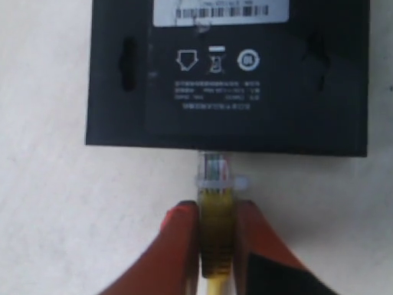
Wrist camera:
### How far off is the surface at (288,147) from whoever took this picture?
About 10.2 cm.

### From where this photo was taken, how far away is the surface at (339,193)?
The surface at (339,193) sits about 12.2 cm away.

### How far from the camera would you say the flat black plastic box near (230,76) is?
10.5 cm from the camera.

